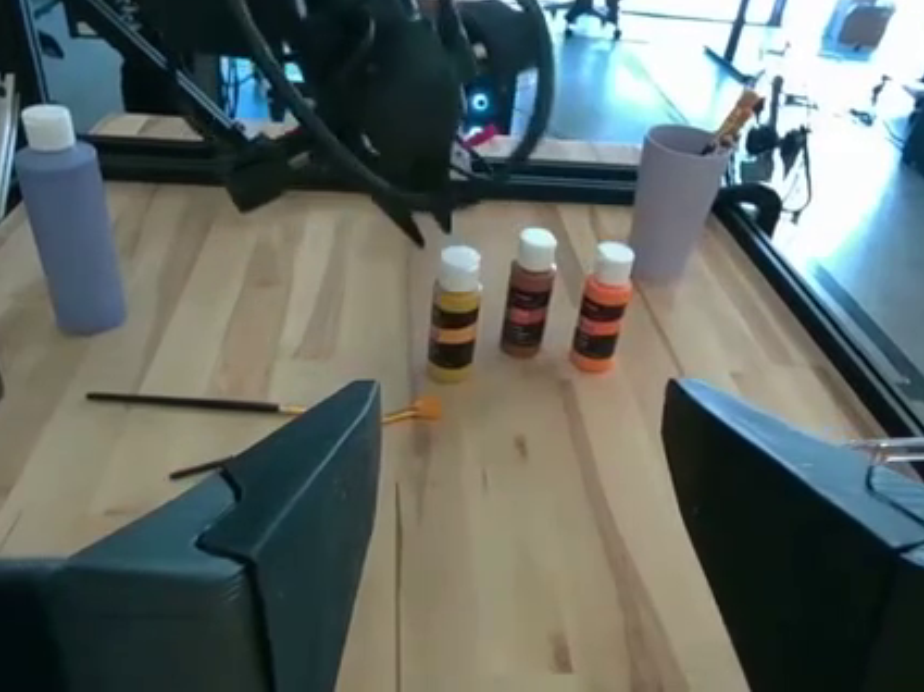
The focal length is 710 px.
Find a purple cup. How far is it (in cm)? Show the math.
Position in the image: (681, 173)
Edge pixels: (660, 282), (691, 126)
Span in pixels = sqrt((691 - 660)^2 + (282 - 126)^2) = 159 px
Actual span ≈ 14.5 cm
Depth = focal length * actual span / span in pixels = 710 * 14.5 / 159 = 64.7 cm
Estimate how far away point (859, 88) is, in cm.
366.5
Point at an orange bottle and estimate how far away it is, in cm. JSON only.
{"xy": [609, 281], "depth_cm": 50.4}
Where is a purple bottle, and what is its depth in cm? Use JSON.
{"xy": [57, 159], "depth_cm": 45.6}
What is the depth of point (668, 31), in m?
4.41
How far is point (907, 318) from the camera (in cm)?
224.6
